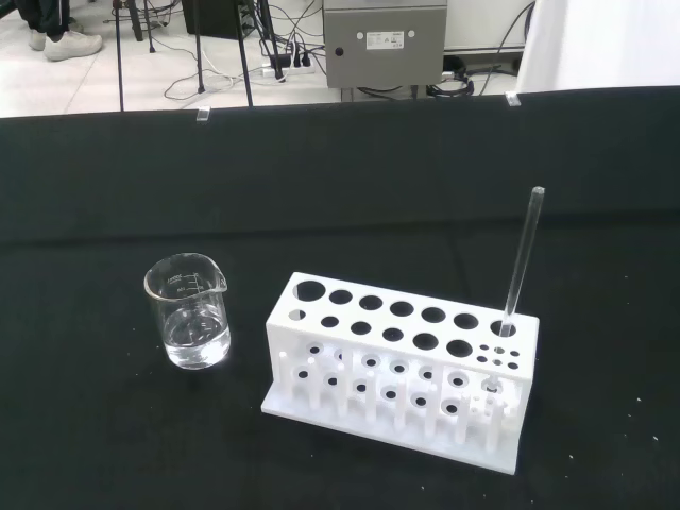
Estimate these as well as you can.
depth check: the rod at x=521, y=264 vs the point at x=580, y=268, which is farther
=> The point at x=580, y=268.
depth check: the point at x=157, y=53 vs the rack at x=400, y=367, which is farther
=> The point at x=157, y=53.
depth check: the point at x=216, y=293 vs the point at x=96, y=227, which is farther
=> The point at x=96, y=227.
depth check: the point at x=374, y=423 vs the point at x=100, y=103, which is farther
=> The point at x=100, y=103.
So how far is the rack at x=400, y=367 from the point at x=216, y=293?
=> 183 mm.
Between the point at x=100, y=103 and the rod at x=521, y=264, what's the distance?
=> 2548 mm.
